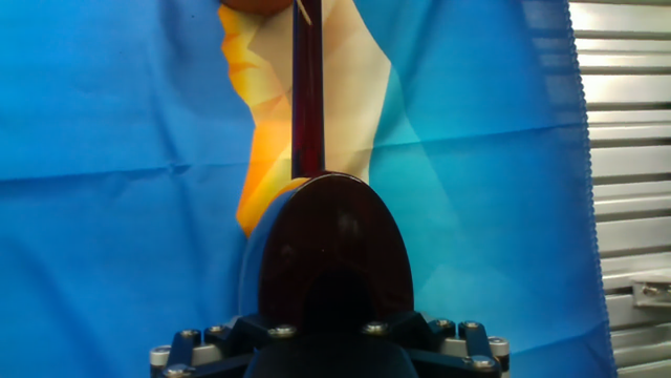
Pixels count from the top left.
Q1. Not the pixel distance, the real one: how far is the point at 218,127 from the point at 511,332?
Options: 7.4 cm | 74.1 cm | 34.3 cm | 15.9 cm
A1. 34.3 cm

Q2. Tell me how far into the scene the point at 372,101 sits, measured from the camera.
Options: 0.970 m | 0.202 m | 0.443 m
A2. 0.443 m

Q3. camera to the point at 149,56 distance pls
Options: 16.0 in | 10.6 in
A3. 16.0 in

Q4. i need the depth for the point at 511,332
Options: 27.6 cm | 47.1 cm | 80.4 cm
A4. 47.1 cm

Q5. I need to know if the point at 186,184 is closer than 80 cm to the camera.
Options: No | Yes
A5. Yes

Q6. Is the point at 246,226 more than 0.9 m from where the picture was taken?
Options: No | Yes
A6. No

